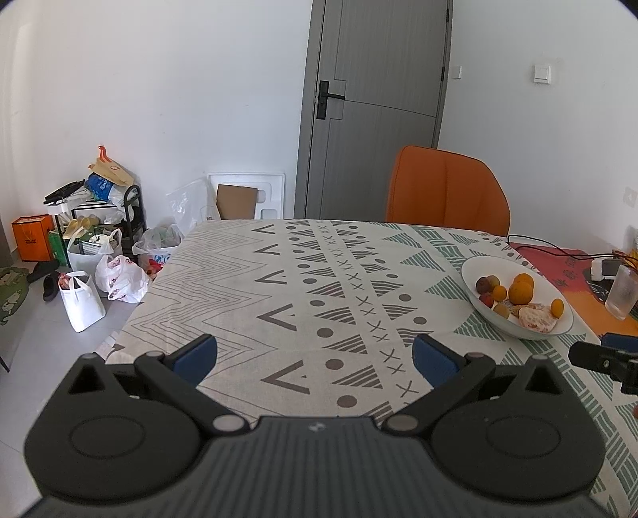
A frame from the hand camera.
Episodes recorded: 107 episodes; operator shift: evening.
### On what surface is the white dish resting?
A table with a patterned tablecloth

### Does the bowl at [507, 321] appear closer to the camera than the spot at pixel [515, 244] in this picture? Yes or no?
Yes.

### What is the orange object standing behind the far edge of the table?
A chair

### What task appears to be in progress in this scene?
Possibly handling fruit on a plate

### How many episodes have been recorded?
107 episodes

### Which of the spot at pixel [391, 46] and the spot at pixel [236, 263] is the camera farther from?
The spot at pixel [391, 46].

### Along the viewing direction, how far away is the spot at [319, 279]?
0.409 metres.

